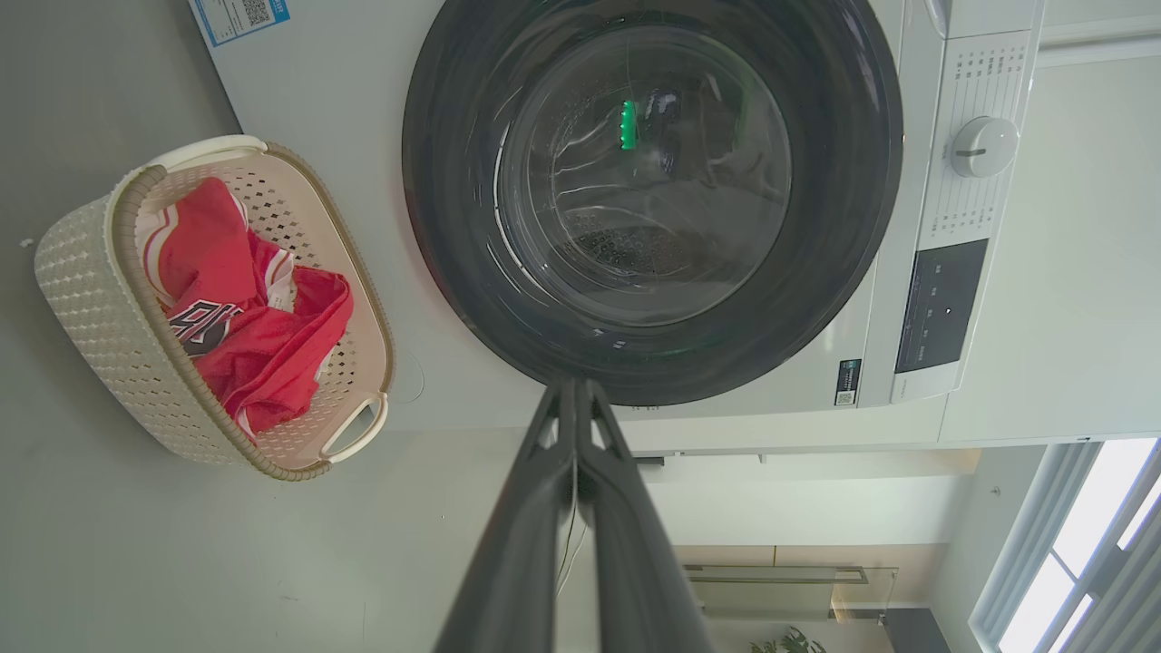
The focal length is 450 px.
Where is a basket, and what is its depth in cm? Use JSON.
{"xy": [91, 275], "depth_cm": 27.6}
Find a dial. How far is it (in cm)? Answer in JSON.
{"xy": [985, 143], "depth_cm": 42.0}
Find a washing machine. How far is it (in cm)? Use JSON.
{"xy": [671, 189], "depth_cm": 50.5}
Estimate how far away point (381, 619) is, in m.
0.692
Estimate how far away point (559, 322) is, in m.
0.542
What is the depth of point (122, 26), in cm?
36.7
